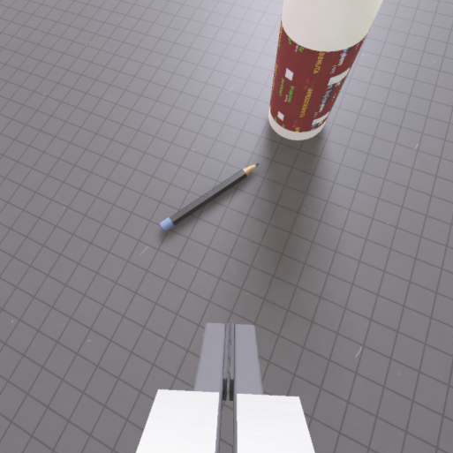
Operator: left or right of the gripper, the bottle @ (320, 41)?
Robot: right
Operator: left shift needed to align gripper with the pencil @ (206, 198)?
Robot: yes
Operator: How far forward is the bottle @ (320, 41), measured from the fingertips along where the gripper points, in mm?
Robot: 74 mm
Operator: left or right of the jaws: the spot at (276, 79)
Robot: right
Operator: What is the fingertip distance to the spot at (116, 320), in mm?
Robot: 159 mm
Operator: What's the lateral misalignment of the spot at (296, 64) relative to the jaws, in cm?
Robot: 4.9 cm to the right
